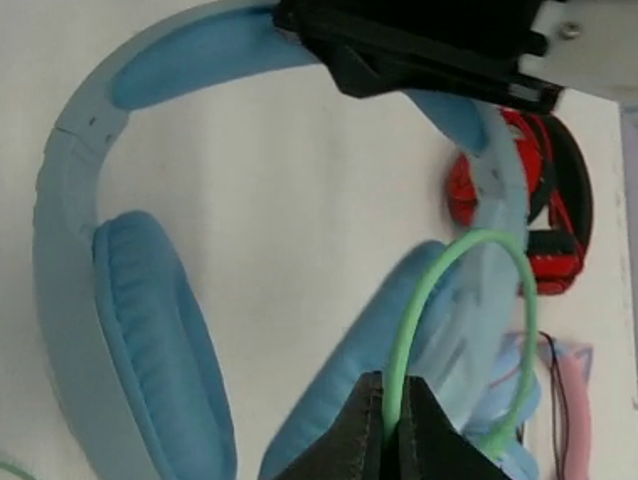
Measured point to point, point column 2, row 283 and the headband seen at column 61, row 204 are 17cm apart.
Of point column 78, row 176 and point column 56, row 51, the one farther from the camera is point column 56, row 51.
The actual distance between point column 537, row 428 and point column 56, row 51 is close to 49cm.
Of the headband seen at column 61, row 204 and point column 537, row 428, the camera is farther from point column 537, row 428.
The extra depth of point column 559, row 411 over point column 79, row 101 is 35cm.
Taking depth into account, point column 78, row 176 and point column 507, row 135 are 16cm apart.
In this image, the depth of point column 507, row 135 is roughly 26cm.
Point column 2, row 283 is at a depth of 38cm.
